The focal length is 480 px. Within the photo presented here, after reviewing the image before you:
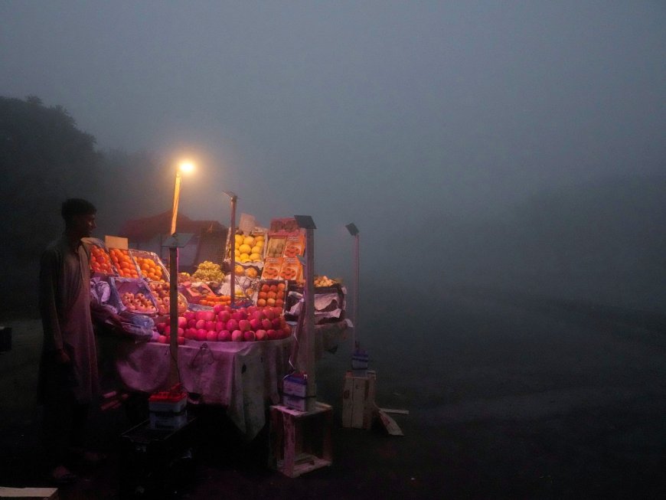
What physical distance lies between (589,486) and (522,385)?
4334 millimetres

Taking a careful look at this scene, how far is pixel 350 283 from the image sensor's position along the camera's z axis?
50.9 m

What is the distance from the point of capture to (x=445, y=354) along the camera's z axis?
12180 millimetres

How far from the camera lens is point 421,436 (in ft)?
20.2

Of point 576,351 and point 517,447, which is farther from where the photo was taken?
point 576,351

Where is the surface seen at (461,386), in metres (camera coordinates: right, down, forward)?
(2.42, 2.55, 8.93)

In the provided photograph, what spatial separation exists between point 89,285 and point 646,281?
4915 centimetres

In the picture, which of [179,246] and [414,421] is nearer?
[179,246]

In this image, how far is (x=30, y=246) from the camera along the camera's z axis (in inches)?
1128

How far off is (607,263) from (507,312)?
35.8 meters

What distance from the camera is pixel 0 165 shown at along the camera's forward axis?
27891 mm

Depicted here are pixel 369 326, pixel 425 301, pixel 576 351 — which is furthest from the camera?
pixel 425 301

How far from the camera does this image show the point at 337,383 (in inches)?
345

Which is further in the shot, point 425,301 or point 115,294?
point 425,301

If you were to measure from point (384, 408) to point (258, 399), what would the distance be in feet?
9.67

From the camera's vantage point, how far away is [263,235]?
8.63 m

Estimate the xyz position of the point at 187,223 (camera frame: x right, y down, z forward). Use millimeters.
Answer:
(-7133, -1310, 23297)

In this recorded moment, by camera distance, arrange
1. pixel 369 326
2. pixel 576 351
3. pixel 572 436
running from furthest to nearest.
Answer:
pixel 369 326
pixel 576 351
pixel 572 436

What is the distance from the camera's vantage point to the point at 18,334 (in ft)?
39.6

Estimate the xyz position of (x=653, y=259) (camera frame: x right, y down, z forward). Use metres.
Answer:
(31.74, 0.99, 47.19)

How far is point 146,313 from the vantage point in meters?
5.56

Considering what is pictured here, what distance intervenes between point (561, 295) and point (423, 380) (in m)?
33.2

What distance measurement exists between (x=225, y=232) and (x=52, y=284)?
5048 millimetres
